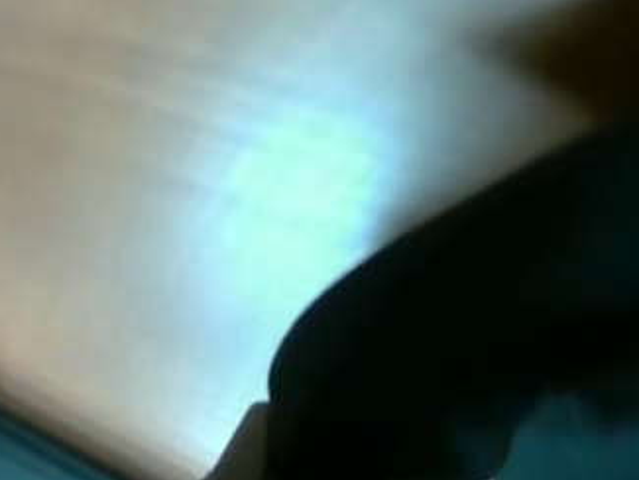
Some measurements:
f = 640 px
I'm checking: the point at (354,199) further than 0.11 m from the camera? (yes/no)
yes
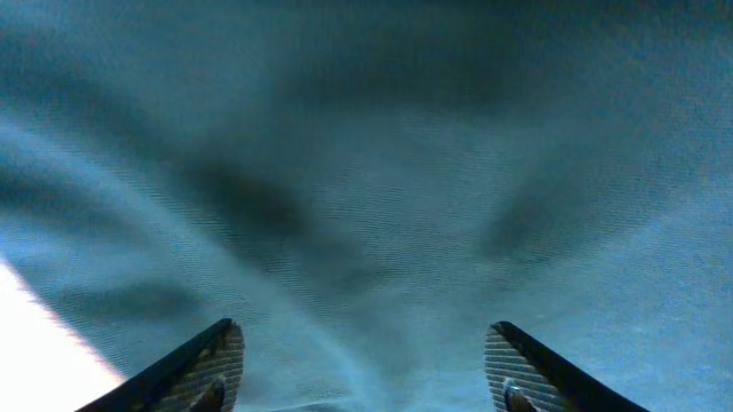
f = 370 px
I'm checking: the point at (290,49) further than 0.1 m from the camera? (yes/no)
no
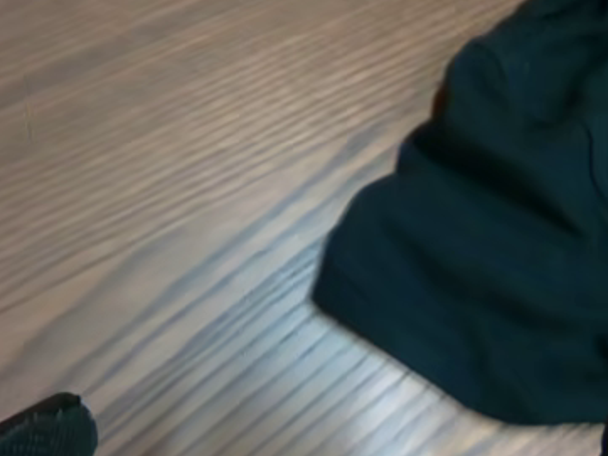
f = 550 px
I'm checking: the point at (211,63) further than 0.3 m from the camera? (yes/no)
no
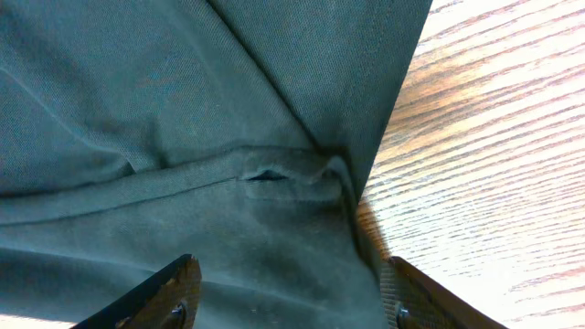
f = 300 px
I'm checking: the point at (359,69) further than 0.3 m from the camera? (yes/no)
no
